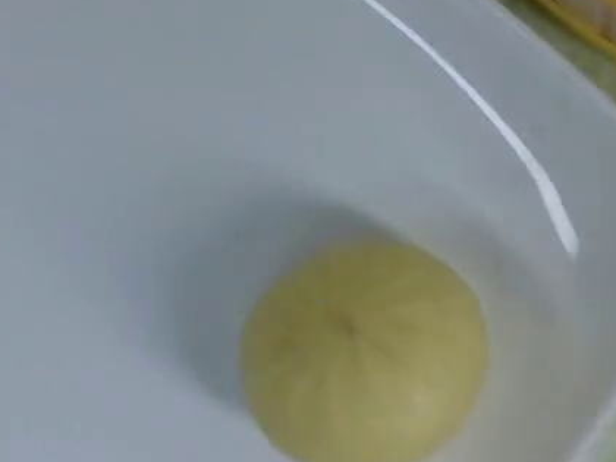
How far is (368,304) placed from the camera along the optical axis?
0.28 meters

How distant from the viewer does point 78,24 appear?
0.33 meters

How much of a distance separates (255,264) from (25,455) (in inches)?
2.93

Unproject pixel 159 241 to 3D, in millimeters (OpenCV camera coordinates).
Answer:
(-36, 3, 326)

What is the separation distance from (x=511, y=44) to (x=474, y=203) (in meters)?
0.04

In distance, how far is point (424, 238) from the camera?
1.022ft

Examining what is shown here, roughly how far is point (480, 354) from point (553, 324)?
0.03 m

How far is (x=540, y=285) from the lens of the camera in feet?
1.00

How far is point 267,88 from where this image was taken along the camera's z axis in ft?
1.06

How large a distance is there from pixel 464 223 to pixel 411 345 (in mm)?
42

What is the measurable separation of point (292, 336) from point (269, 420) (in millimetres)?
19

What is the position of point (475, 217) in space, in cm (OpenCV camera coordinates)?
(3.9, -0.3, 31.0)

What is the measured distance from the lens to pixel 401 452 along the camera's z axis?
282 millimetres

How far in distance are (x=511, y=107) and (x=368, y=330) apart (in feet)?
0.21

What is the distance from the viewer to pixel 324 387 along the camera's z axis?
27.9 centimetres

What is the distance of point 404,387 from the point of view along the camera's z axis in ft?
0.92

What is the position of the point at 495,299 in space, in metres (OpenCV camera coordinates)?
(0.043, 0.016, 0.307)

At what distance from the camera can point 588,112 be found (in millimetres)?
297
